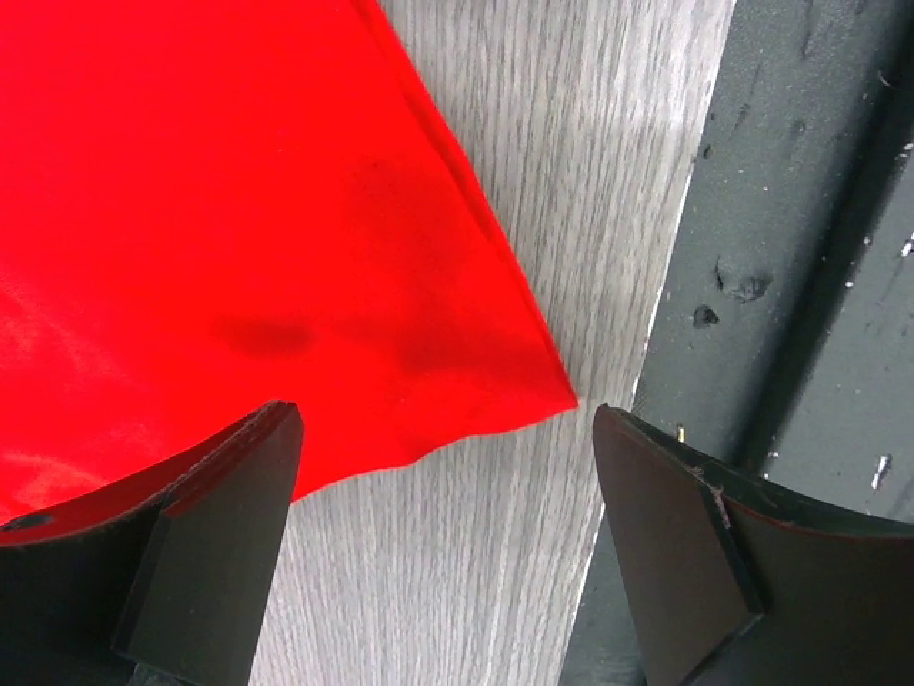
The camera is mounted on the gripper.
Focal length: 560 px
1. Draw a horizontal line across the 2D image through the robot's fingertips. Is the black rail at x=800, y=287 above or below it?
The black rail at x=800, y=287 appears above the robot's fingertips in the 2D image.
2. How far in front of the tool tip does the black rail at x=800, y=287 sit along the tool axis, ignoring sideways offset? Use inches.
That'd be 1.0 inches.
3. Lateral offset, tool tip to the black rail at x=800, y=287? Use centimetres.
Close to 9.6 centimetres right.
